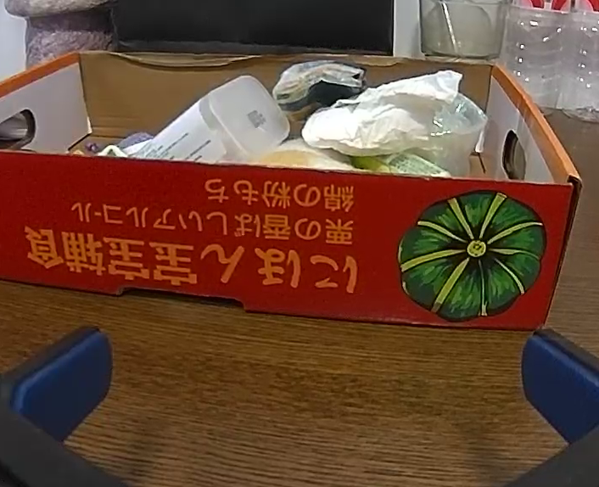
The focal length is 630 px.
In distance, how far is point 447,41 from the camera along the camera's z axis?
0.570 metres

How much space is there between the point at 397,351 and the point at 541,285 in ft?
0.218

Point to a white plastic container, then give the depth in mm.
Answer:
[224,120], 289 mm

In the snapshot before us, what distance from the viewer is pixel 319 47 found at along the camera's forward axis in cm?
53.4

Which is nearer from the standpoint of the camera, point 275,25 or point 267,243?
point 267,243

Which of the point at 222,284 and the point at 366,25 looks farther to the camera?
the point at 366,25

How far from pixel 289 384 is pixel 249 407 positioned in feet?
0.064

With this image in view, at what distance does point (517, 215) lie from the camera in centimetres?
23.6

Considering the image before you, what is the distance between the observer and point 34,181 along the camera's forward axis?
0.858 ft

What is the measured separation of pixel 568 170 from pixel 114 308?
0.675ft

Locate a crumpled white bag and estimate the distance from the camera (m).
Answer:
(394, 120), 0.302 m

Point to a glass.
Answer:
[457, 27]

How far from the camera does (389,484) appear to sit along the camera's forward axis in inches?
7.54

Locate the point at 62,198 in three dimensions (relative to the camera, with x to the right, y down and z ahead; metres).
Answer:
(-0.104, -0.018, 0.264)

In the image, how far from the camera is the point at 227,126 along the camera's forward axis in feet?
0.949

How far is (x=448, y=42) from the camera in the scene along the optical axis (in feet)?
1.870

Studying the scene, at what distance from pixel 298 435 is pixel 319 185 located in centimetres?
9.4

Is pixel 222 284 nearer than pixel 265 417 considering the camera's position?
No

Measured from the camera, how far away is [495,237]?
0.242 meters

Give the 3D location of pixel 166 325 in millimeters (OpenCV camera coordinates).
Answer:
(-58, 36, 270)
